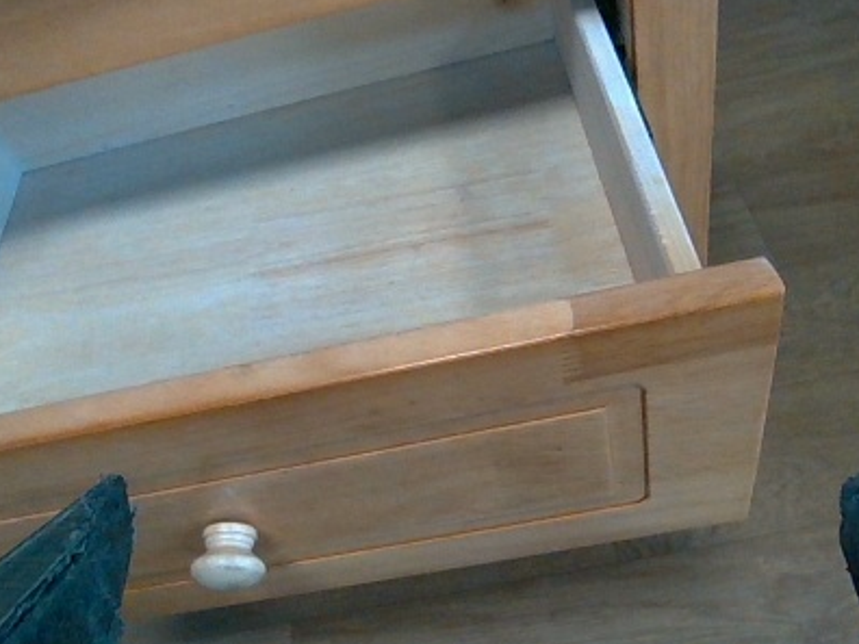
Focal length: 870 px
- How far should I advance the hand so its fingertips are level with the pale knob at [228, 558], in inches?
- 5.0 in.
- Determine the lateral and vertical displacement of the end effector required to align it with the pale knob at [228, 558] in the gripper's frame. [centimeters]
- 6.4 cm to the left, 14.3 cm down.
